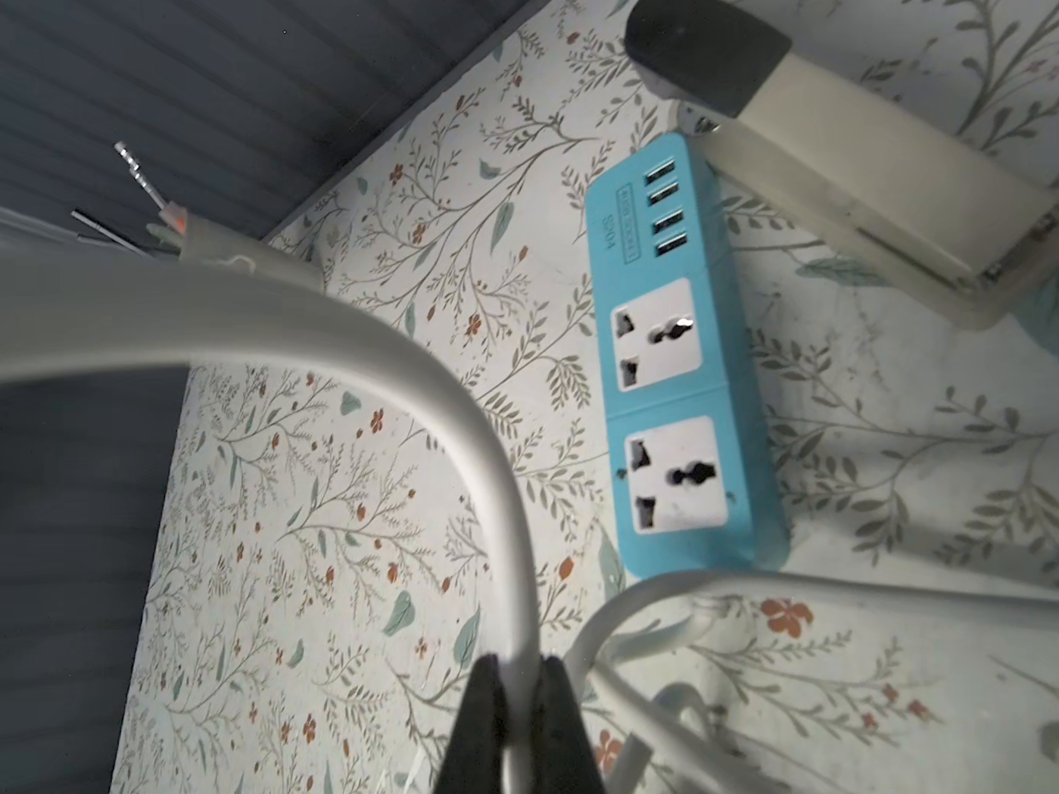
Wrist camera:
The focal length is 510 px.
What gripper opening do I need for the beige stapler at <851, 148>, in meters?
roughly 0.046 m
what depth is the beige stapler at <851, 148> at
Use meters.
roughly 0.143 m
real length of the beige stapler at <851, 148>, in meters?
roughly 0.150 m
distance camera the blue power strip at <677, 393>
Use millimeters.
roughly 177 mm
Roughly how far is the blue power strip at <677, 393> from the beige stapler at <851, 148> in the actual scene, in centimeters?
roughly 8.2 cm
